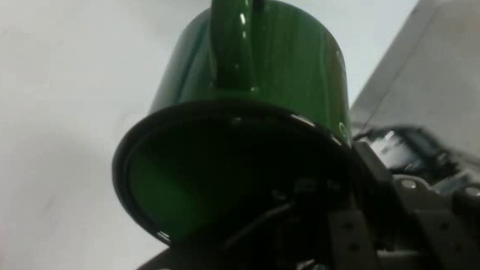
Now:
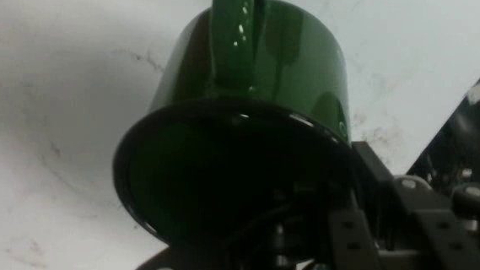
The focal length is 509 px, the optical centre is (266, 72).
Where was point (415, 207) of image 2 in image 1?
on the gripper
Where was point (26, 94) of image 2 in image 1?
out of view
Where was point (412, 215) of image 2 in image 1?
on the gripper
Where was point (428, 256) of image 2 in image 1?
on the gripper
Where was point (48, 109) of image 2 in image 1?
out of view
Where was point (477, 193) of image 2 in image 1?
on the gripper
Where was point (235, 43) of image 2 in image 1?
moved
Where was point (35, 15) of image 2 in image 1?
out of view
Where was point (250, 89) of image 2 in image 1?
moved
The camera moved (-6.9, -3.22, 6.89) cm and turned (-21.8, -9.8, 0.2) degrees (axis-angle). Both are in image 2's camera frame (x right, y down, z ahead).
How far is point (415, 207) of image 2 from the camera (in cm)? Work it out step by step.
In image 1: it moves with the camera, so can't triangulate
Depth by eye ≈ 12.2 cm
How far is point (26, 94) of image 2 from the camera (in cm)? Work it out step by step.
In image 1: out of view, so can't triangulate
Depth by eye ≈ 35.2 cm
